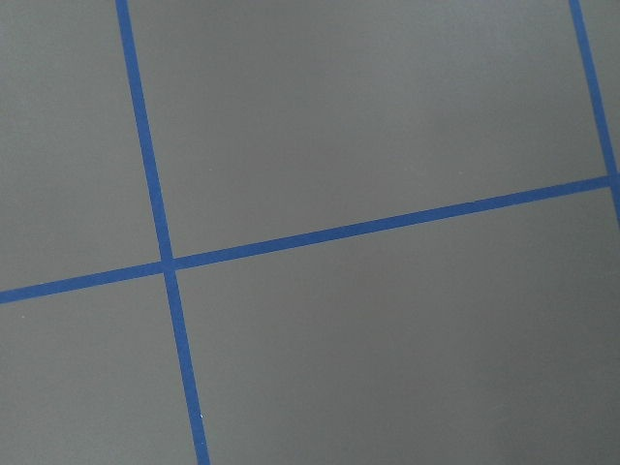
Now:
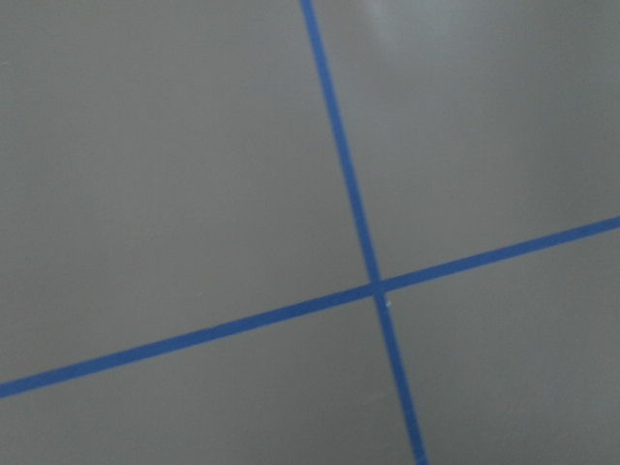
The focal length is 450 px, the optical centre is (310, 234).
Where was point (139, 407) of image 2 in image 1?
[407, 266]
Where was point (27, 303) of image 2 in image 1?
[317, 172]
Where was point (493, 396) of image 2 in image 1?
out of view
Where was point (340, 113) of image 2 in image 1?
[586, 19]
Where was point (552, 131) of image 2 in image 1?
out of view
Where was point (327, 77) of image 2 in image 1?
out of view
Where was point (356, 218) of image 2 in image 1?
[597, 116]
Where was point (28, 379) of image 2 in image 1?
[318, 235]
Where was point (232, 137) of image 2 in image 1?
[489, 36]
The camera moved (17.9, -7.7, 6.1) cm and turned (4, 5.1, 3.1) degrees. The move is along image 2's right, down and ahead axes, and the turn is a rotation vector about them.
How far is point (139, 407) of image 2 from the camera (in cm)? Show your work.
Match in image 1: (407, 266)
Lens distortion: small
Without the rotation = (407, 266) rotated by (-4, -5.1, -3.1) degrees = (369, 293)
Parallax in x = 369 − 139 = 230 px
Pixels from centre = 369 − 310 = 59 px
Depth = (focal length × move right − pixels from centre × move ahead) / parallax = (450 × 17.9 − 59 × 6.1) / 230 = (8055 − 359.9) / 230 = 7695.1 / 230 = 33.5 cm
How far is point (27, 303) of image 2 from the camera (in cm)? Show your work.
Match in image 1: (317, 172)
Lens distortion: small
Without the rotation = (317, 172) rotated by (-4, -5.1, -3.1) degrees = (274, 204)
Parallax in x = 274 − 27 = 247 px
Pixels from centre = 274 − 310 = -36 px
Depth = (focal length × move right − pixels from centre × move ahead) / parallax = (450 × 17.9 − (-36) × 6.1) / 247 = (8055 − (-219.6)) / 247 = 8274.6 / 247 = 33.5 cm
